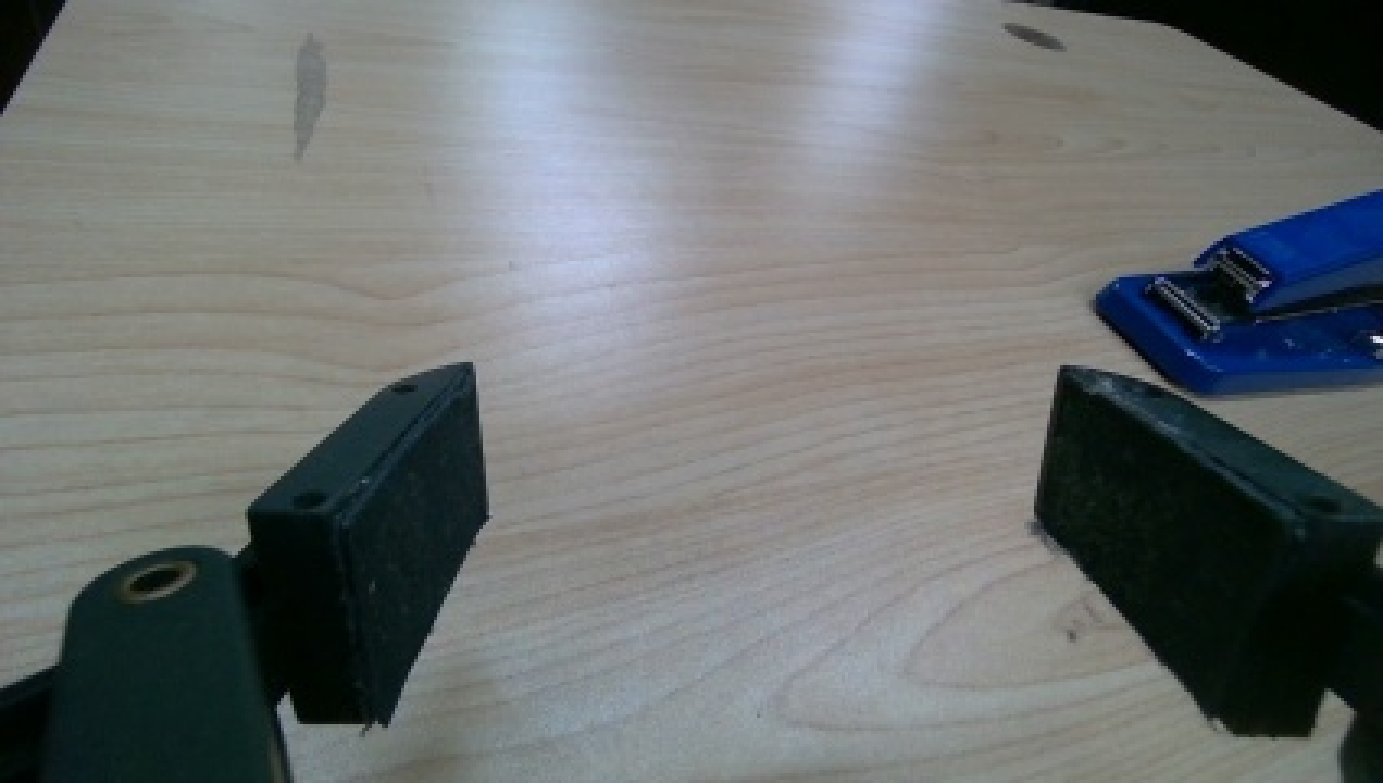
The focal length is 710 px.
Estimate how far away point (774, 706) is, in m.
0.122
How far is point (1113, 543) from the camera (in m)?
0.082
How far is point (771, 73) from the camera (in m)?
0.338
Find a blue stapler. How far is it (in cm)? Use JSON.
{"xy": [1260, 321], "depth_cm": 22.6}
